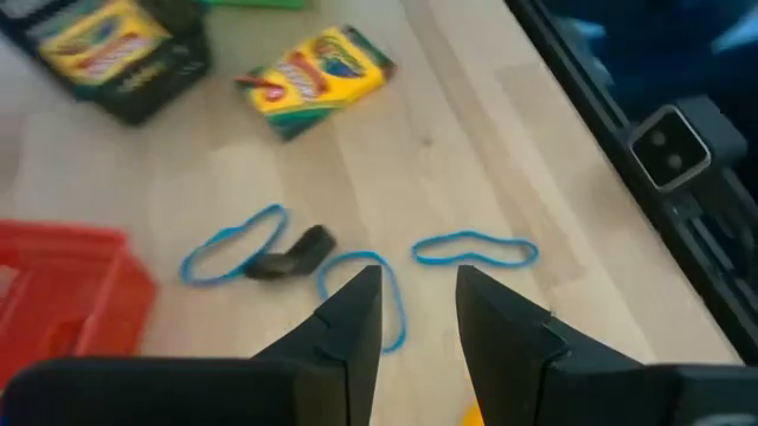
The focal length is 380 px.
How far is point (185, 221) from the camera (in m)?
0.265
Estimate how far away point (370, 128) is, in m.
0.296
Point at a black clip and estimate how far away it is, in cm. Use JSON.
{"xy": [293, 253], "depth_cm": 23.5}
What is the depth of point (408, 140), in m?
0.290
